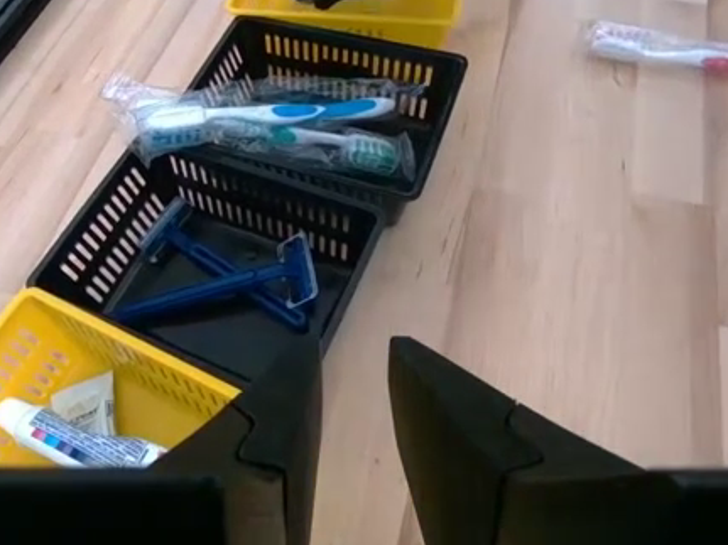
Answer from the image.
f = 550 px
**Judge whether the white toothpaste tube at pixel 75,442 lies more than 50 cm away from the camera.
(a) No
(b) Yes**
a

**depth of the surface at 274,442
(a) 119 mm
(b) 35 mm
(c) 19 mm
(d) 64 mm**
d

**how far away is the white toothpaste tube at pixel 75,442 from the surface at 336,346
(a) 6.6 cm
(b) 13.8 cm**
b

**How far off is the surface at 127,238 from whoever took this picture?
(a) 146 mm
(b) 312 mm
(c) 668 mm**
b

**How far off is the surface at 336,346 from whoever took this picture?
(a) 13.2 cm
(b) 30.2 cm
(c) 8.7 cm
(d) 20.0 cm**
b

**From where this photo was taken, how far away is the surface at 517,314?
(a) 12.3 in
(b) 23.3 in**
a

